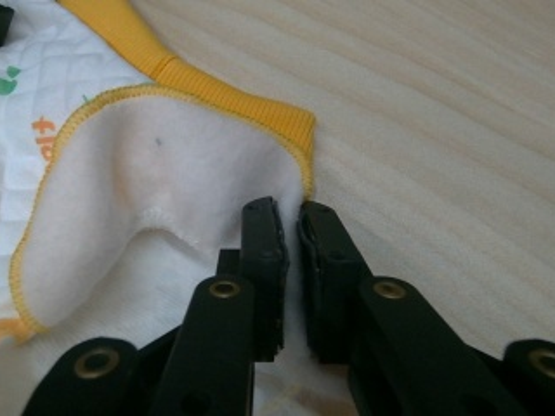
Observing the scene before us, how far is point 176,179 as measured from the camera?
94mm

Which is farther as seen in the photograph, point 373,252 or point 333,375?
point 373,252

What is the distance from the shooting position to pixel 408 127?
0.127 meters

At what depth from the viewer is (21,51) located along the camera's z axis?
0.340 ft

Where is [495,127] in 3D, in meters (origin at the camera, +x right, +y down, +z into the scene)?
(0.070, -0.026, 0.126)

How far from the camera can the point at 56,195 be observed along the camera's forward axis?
0.081 meters

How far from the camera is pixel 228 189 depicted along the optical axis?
0.096 metres

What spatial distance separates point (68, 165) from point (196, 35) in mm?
83

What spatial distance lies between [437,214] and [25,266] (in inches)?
4.40

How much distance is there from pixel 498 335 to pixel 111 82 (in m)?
0.126

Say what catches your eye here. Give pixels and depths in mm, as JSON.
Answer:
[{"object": "garment", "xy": [144, 174], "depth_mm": 93}]

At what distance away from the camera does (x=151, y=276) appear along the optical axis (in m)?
0.091

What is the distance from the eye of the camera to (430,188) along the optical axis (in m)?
0.121

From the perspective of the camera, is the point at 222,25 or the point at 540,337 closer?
the point at 540,337

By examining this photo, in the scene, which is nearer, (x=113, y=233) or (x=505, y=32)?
(x=113, y=233)

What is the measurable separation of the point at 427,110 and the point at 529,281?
60 mm

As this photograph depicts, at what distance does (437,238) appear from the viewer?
11.6cm

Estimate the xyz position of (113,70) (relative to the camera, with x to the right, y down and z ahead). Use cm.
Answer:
(-4.5, -3.8, 9.9)
